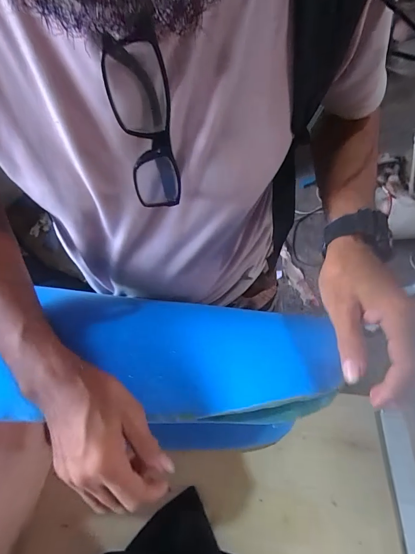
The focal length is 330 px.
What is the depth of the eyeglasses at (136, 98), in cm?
23.2
